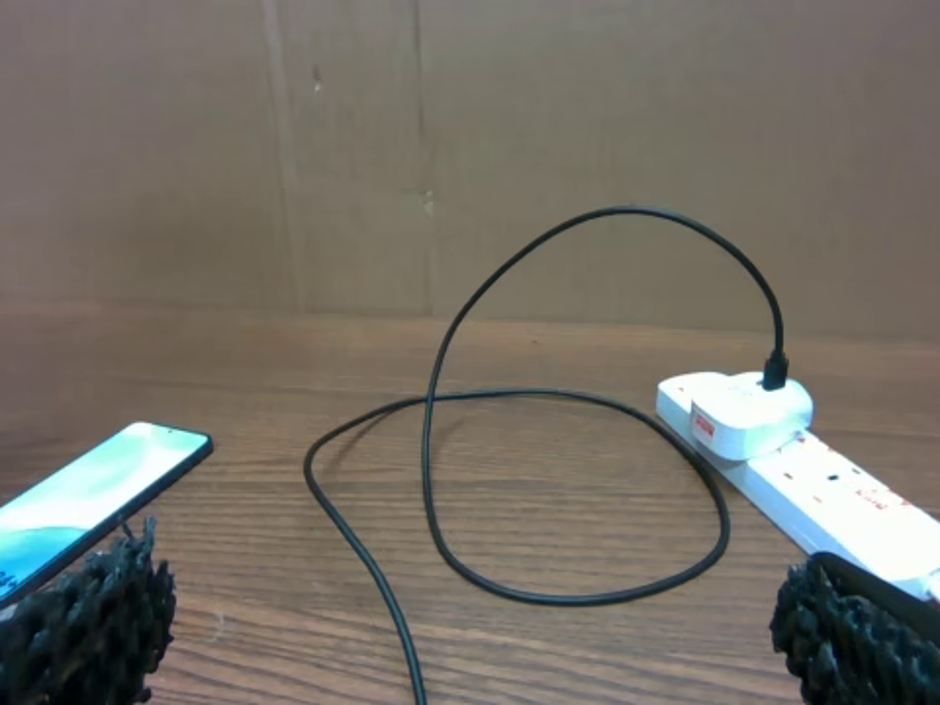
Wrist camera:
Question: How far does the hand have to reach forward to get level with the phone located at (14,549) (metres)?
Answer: About 0.196 metres

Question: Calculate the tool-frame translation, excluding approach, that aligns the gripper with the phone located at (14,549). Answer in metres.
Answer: Left: 0.264 metres / down: 0.173 metres

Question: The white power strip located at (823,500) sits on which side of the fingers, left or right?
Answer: Right

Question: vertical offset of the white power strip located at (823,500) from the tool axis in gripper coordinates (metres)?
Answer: Down: 0.143 metres

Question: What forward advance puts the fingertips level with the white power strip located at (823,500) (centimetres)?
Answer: About 20.5 centimetres

